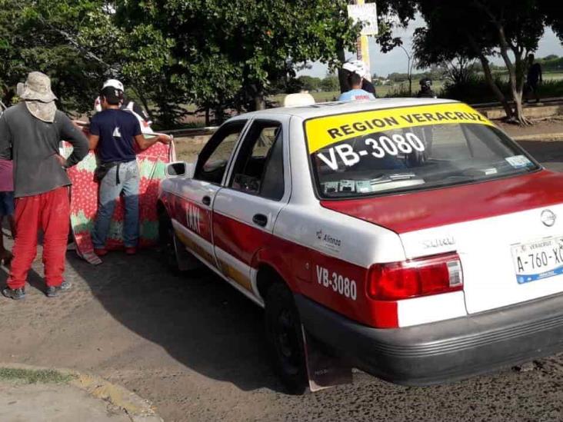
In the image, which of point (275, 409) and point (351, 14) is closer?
point (275, 409)

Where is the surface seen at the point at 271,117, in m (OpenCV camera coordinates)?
(-0.07, -0.64, 4.22)

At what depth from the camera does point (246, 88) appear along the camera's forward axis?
16516 millimetres

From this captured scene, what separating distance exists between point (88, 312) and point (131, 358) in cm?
120

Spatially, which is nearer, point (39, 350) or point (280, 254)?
point (280, 254)

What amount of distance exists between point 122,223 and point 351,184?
14.2 feet

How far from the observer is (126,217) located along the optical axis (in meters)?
7.02

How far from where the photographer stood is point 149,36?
45.6ft

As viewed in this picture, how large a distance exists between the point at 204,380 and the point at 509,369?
1.96 m

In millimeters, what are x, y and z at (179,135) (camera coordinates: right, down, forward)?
(-3335, -2467, 20234)

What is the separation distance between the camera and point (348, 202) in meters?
3.37

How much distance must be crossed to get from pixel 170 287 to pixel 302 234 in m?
3.07

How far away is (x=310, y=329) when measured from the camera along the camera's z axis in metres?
3.22

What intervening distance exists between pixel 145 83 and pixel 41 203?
1112cm

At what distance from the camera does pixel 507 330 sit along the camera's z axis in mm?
2844

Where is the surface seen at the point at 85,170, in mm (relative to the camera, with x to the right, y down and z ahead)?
(-2211, -461, 6984)

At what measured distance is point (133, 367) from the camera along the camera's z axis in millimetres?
4332

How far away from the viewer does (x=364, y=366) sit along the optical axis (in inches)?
115

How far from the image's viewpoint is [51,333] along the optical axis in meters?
5.05

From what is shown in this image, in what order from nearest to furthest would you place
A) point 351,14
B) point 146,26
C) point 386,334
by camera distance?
point 386,334 → point 351,14 → point 146,26

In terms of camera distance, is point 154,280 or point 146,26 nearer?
point 154,280

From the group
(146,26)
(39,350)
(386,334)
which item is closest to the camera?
(386,334)

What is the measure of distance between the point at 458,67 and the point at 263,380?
26.3m
